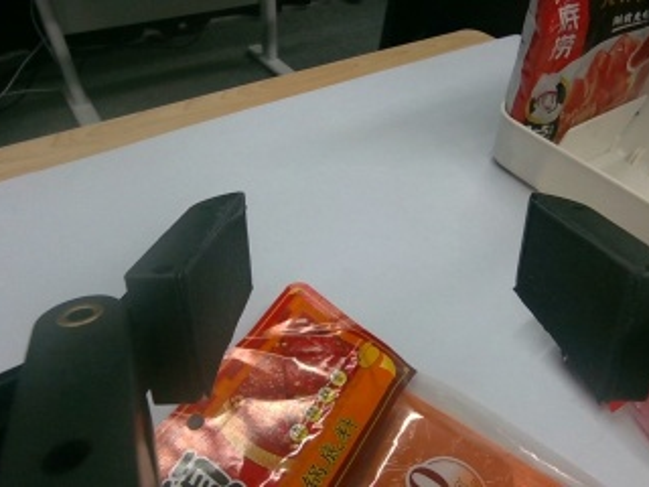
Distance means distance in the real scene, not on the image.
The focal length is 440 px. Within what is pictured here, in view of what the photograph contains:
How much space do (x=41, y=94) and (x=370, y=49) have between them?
138.0cm

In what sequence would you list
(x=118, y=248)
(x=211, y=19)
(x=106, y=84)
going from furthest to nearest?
(x=211, y=19), (x=106, y=84), (x=118, y=248)

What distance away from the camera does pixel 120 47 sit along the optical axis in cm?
195.2

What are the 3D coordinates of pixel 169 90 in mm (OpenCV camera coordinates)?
(-591, -588, 1736)

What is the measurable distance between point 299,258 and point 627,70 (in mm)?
312

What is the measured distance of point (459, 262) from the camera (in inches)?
12.11

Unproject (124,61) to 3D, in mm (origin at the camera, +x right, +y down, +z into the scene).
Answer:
(-817, -747, 1870)

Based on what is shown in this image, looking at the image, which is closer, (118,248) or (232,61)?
(118,248)

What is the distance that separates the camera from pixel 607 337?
0.075m

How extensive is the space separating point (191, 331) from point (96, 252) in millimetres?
254

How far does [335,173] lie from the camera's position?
0.369 m

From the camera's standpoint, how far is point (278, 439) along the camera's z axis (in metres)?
0.210

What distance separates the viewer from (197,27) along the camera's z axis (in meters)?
2.052

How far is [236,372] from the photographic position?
0.761 ft

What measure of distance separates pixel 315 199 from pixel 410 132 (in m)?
0.139

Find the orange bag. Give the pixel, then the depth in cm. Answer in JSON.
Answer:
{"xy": [284, 396], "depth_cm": 22.5}

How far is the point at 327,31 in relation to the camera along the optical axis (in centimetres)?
224.4

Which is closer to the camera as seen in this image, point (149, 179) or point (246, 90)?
point (149, 179)
